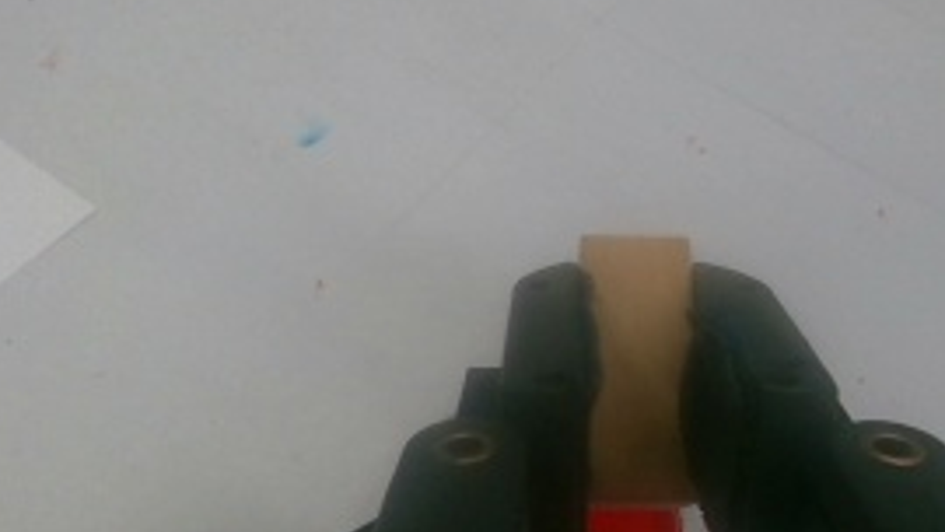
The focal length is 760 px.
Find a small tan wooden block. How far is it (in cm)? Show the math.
Pixel: (635, 358)
Edges: (634, 235), (638, 505)
Size in the image = sqrt((638 - 634)**2 + (505 - 235)**2) = 270 px
Real size ~ 3.9 cm
Distance from the camera = focal length * real size / size in the image = 760 * 3.9 / 270 = 11.0 cm
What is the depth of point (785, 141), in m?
0.29
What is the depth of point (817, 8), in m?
0.34
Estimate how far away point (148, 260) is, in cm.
23.0
